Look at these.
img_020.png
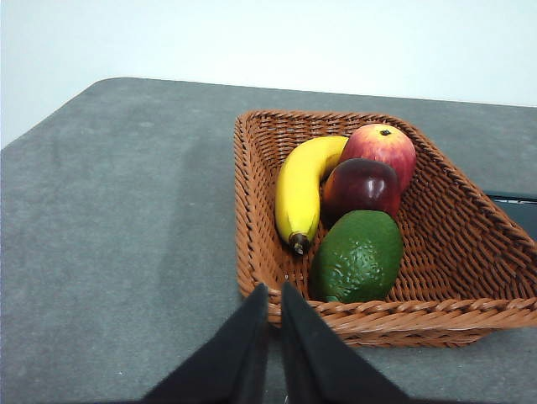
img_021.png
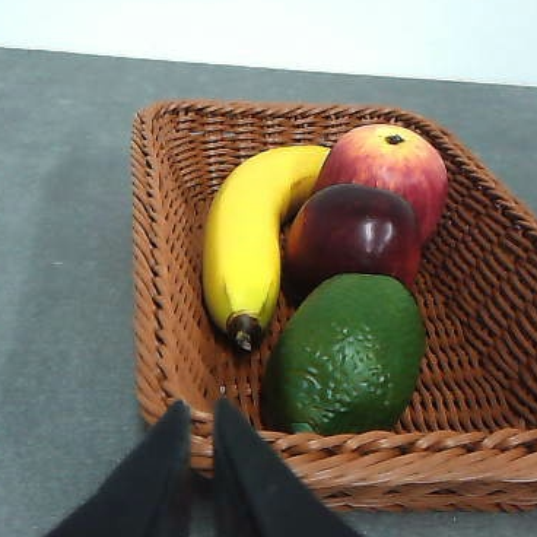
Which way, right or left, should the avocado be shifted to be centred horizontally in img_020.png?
left

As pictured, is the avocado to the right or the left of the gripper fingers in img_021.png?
right

